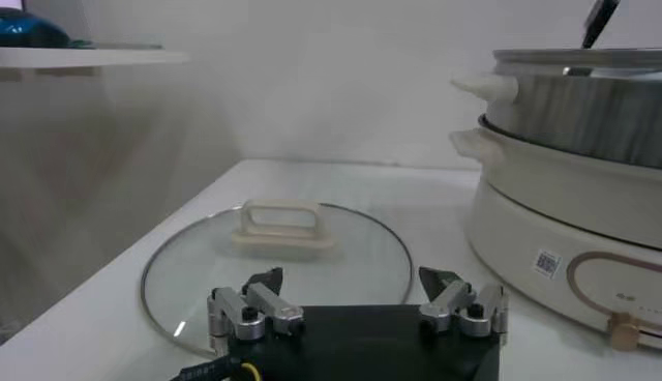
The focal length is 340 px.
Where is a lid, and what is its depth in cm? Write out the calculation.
Pixel: (341, 256)
Edge pixels: (143, 302), (394, 233)
Span in pixels = √((394 − 143)² + (302 − 233)²) = 260 px
Real span ≈ 28.4 cm
Depth = focal length × real span ÷ span in pixels = 340 × 28.4 ÷ 260 = 37.1 cm
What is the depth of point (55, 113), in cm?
74.2
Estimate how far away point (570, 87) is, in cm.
25.2
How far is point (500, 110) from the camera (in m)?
0.326
